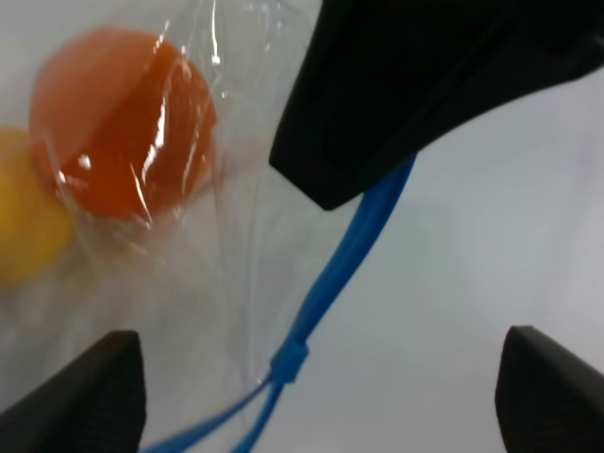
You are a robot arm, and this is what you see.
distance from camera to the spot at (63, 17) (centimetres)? 31.0
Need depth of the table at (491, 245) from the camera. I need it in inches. 9.1
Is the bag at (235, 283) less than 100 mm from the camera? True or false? False.
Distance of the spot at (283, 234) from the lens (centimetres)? 24.6
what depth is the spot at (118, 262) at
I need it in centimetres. 25.3
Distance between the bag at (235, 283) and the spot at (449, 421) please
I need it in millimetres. 99
